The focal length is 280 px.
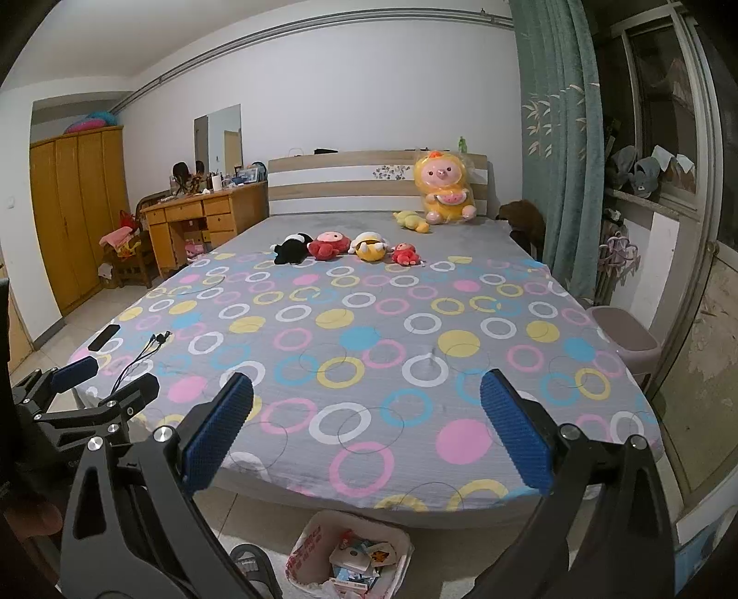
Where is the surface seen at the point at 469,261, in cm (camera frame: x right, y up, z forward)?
(44.7, 15.5, 121.2)

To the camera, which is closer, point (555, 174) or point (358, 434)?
point (358, 434)

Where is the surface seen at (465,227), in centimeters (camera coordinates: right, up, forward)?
(61.2, 43.8, 171.7)

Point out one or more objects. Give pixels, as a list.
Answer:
- pink stool (627, 341)

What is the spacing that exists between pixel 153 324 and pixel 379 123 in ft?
6.694

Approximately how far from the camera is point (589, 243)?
1003 millimetres

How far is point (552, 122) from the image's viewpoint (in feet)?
3.801

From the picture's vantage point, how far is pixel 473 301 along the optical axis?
888mm

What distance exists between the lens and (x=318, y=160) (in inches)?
81.39

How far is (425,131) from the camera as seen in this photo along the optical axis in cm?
190.5

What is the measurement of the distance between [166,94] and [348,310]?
342.9 centimetres

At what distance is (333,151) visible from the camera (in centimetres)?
206.2

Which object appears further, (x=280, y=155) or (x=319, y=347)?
(x=280, y=155)

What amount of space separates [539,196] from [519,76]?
3.427ft

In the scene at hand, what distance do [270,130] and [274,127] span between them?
46mm

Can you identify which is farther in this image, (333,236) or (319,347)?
(333,236)

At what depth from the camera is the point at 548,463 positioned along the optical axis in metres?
0.064

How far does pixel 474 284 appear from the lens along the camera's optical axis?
1.002m
